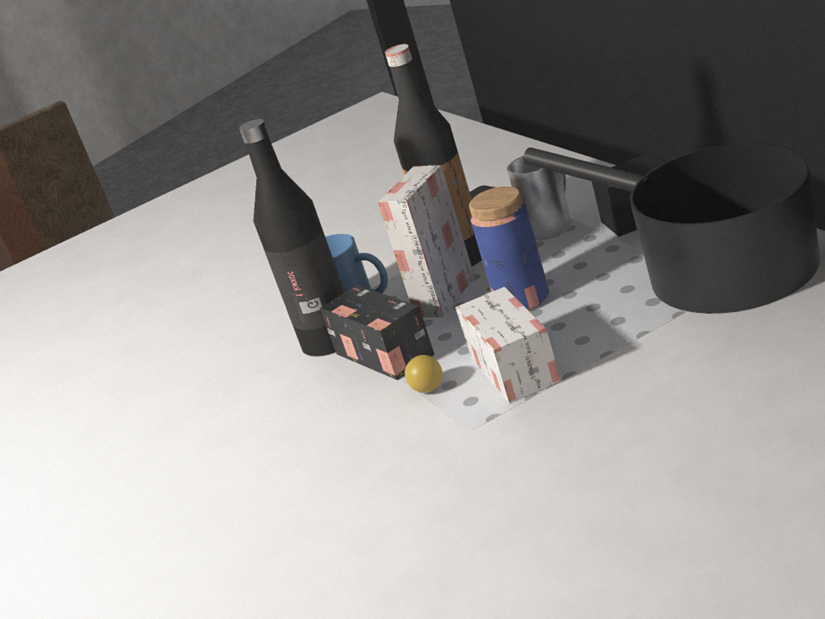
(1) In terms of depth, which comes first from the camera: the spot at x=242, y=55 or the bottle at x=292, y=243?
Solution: the bottle at x=292, y=243
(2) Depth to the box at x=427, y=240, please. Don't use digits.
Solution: one hundred fifty-eight centimetres
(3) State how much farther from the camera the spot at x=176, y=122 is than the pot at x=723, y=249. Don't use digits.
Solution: four hundred twelve centimetres
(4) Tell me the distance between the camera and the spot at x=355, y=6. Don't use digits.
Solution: six hundred twenty-nine centimetres
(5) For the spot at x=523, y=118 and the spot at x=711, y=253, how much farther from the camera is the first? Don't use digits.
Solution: one hundred five centimetres
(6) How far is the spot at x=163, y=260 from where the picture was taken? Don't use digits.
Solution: two hundred four centimetres
